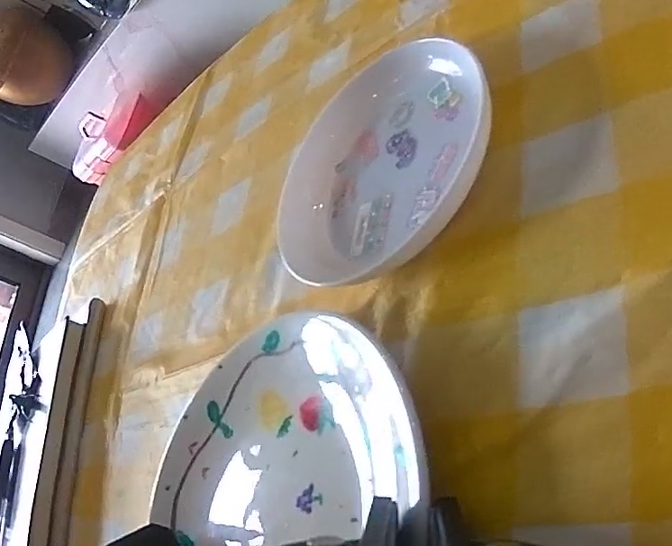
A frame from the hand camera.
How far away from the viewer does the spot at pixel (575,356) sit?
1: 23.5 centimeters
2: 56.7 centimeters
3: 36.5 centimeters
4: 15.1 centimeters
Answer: 4
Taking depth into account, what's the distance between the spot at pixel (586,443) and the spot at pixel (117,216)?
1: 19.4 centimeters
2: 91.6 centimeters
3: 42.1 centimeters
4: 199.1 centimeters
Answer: 3
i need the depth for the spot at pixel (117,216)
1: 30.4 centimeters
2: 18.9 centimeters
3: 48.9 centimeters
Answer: 3
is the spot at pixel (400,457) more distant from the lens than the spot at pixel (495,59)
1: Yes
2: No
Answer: 2
